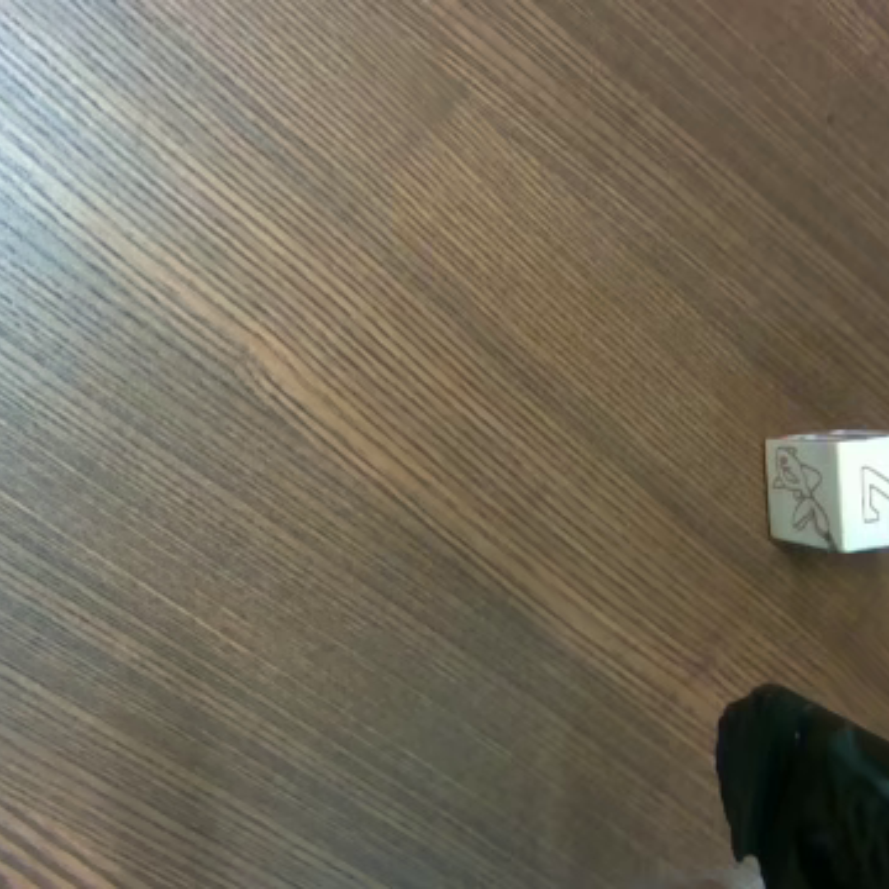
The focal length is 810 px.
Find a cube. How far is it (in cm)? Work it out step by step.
Position in the image: (850, 495)
Endpoints: (845, 430), (854, 550)
Span in the image = √((854 − 845)² + (550 − 430)²) = 120 px
Physical span ≈ 3.3 cm
Depth = focal length × physical span ÷ span in the image = 810 × 3.3 ÷ 120 = 22.3 cm
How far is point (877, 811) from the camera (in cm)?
7.1
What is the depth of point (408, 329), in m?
0.219
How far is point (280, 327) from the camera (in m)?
0.212
